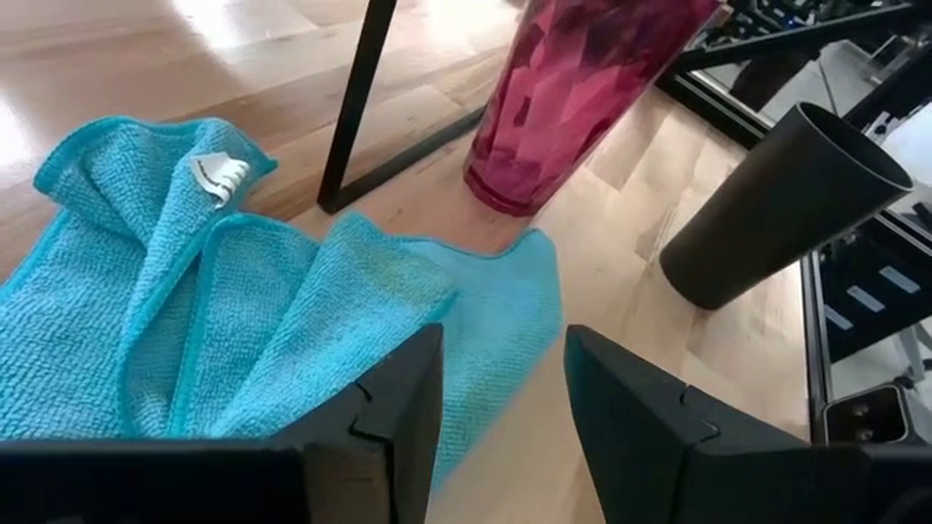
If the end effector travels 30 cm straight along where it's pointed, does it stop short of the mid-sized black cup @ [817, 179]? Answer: no
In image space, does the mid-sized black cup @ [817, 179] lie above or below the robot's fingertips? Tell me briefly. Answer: The mid-sized black cup @ [817, 179] appears above the robot's fingertips in the shot.
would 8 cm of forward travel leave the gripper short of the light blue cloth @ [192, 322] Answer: no
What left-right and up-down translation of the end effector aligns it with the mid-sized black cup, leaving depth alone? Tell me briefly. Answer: Approximately 17.8 cm right and 1.3 cm up.
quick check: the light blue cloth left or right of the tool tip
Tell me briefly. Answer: Left, that's it.
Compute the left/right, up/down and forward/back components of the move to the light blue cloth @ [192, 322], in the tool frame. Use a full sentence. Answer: The gripper should go 11.0 cm left, 2.2 cm down and 5.5 cm forward.
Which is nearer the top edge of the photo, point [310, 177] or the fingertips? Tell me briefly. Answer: Point [310, 177] is nearer the top of the photo than the fingertips.
